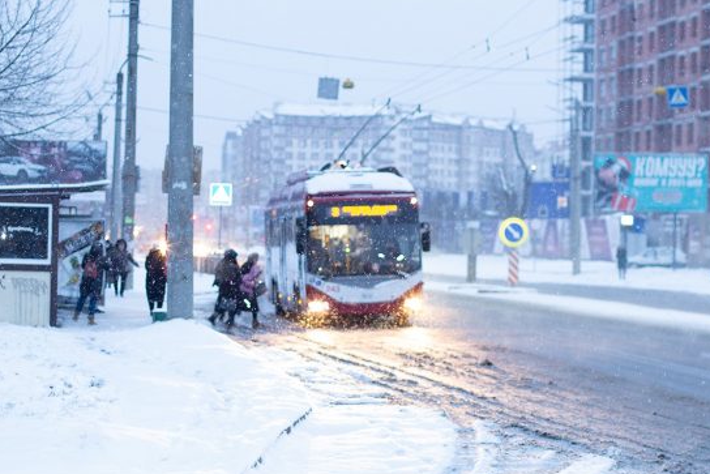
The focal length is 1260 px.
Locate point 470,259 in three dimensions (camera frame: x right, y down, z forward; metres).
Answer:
(4.96, 0.95, 54.20)

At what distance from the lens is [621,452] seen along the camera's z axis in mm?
11239

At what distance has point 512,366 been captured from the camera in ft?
63.0

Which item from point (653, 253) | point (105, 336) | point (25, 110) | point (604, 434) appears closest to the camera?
point (604, 434)

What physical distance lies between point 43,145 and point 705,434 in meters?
39.7

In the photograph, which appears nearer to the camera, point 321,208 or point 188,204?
point 188,204

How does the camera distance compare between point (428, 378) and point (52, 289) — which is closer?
point (428, 378)

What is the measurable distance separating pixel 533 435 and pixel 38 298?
422 inches

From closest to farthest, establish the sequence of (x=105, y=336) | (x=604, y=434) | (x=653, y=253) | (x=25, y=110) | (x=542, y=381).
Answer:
(x=604, y=434) < (x=542, y=381) < (x=105, y=336) < (x=25, y=110) < (x=653, y=253)

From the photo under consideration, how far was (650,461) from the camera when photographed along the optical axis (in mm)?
10701

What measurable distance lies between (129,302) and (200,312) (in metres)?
2.35

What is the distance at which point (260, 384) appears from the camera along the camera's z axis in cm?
1534

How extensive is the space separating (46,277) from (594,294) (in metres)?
28.4

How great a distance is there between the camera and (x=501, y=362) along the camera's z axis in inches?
779

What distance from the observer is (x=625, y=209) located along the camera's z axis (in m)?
66.5

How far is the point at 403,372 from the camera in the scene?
1807 cm

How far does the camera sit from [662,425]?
1294cm

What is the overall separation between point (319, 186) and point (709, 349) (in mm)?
9884

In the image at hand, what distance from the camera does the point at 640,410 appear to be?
14.1m

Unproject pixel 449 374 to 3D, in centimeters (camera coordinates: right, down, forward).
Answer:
(135, 196, 1800)

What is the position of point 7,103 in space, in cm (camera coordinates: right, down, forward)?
(-625, -240, 2362)

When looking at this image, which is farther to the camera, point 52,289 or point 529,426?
point 52,289

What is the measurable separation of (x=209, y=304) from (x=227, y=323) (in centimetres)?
790
